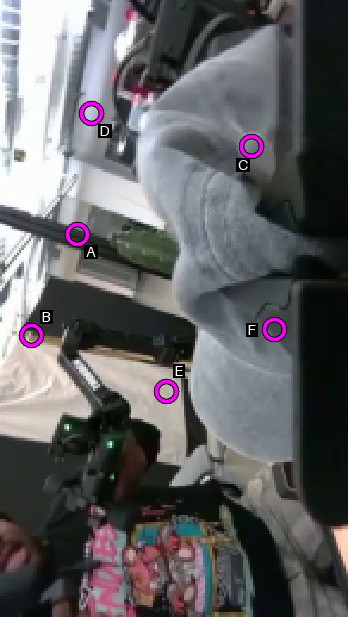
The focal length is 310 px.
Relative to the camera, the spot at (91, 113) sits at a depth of 448 centimetres.
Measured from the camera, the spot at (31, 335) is 250 centimetres away.
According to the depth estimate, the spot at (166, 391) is 274 centimetres from the camera.
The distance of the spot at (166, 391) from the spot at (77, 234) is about 226 centimetres.
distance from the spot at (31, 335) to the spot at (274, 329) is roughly 271 centimetres
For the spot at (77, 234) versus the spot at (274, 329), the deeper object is the spot at (77, 234).
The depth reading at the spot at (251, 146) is 9 centimetres.
